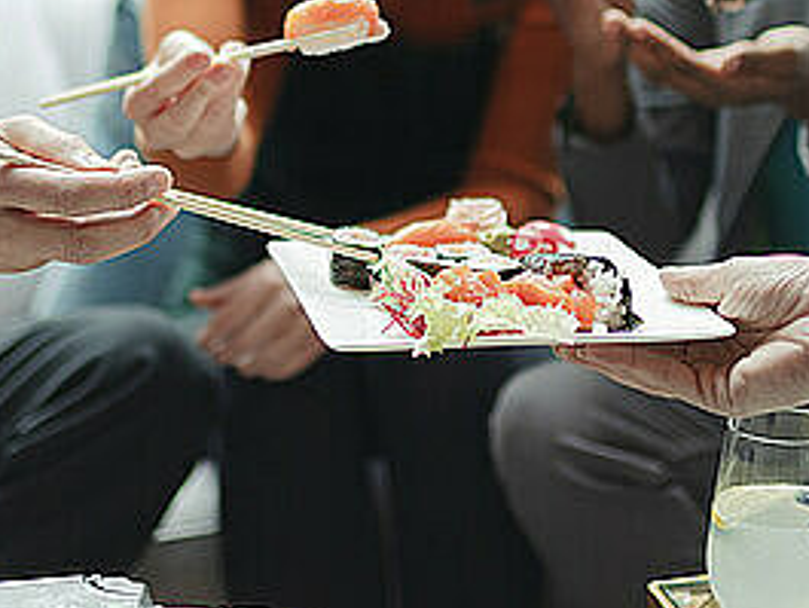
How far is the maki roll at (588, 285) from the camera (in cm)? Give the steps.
Edges: (537, 253), (631, 329)
Real size ~ 9.7 cm
Size in the image = sqrt((631 - 537)**2 + (329 - 253)**2) = 121 px
Focal length ~ 1670 px
Distance = focal length * real size / size in the image = 1670 * 9.7 / 121 = 133.9 cm
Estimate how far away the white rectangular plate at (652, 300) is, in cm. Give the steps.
Edges: (314, 335), (729, 323)
Real size ~ 31.7 cm
Size in the image = sqrt((729 - 314)**2 + (335 - 323)**2) = 415 px
Distance = focal length * real size / size in the image = 1670 * 31.7 / 415 = 127.6 cm
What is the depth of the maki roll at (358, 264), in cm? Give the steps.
Edges: (355, 229), (355, 291)
Real size ~ 5.0 cm
Size in the image = 291 - 229 = 62 px
Distance = focal length * real size / size in the image = 1670 * 5.0 / 62 = 134.7 cm
